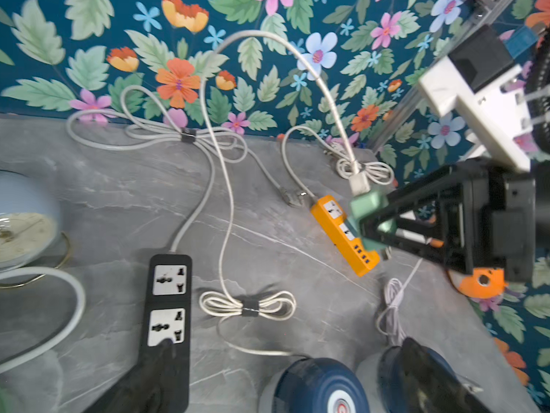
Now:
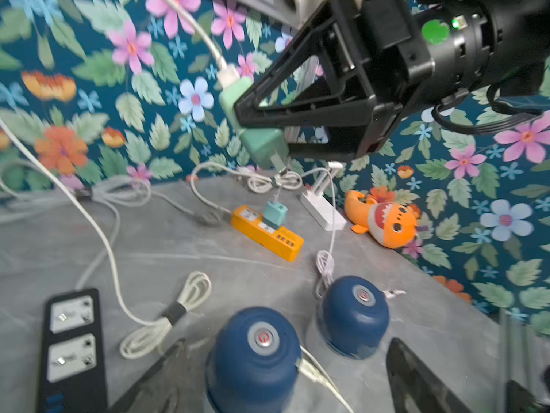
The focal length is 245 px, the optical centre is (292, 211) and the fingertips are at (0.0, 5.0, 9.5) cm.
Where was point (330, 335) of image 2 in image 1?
[390, 402]
